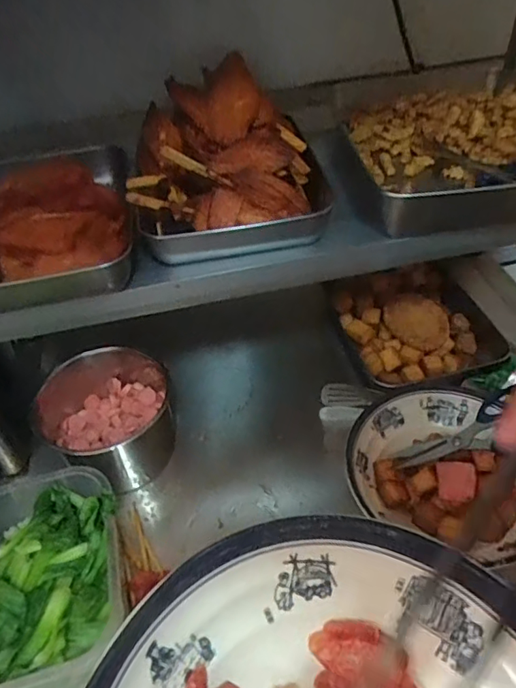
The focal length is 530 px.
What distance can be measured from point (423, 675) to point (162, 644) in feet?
0.414

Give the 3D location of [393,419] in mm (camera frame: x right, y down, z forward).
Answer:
(157, 88, 620)

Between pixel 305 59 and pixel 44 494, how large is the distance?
82.1cm

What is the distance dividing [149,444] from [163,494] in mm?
64

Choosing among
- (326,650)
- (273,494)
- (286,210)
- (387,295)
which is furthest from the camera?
(387,295)

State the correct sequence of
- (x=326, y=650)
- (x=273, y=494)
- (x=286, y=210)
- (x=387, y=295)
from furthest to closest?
(x=387, y=295) → (x=273, y=494) → (x=286, y=210) → (x=326, y=650)

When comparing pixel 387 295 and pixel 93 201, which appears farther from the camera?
pixel 387 295

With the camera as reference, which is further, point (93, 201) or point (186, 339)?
point (186, 339)

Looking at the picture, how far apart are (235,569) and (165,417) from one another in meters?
0.406

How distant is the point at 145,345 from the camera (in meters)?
0.770

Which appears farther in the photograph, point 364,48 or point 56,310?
point 364,48

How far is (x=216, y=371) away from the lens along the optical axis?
2.554 ft

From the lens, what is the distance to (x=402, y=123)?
0.671 meters

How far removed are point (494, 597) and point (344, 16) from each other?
81.8 cm

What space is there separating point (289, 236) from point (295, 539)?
12.93 inches

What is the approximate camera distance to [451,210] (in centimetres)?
51.2

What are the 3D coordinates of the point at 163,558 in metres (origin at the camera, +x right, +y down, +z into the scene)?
(-0.107, 0.244, 0.606)

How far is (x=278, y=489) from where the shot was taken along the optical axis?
62.4cm

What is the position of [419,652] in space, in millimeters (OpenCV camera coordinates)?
(78, 149, 257)

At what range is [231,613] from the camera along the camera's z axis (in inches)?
9.96

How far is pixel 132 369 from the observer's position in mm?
678

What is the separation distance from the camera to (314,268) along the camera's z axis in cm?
54.2

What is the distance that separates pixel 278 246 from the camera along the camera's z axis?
0.525 meters
